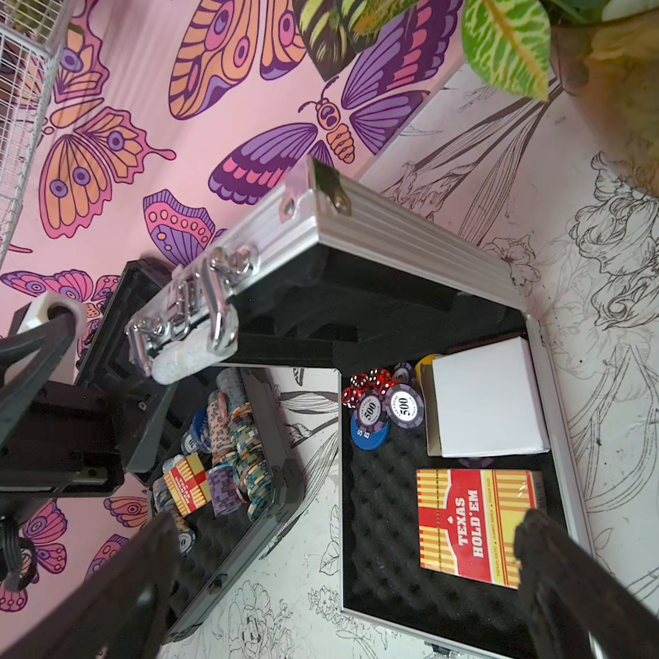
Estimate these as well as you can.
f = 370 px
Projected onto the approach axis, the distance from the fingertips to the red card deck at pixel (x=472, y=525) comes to 111 mm.
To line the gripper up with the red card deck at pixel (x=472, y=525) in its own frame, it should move 87 mm right and 147 mm down.
